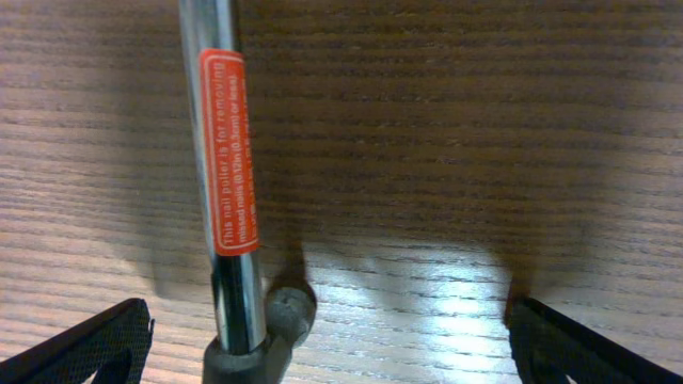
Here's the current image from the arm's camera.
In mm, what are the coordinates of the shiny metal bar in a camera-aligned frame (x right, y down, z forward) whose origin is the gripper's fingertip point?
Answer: (-20, -61, -42)
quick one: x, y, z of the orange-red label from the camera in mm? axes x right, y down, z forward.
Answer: (-19, -21, 55)
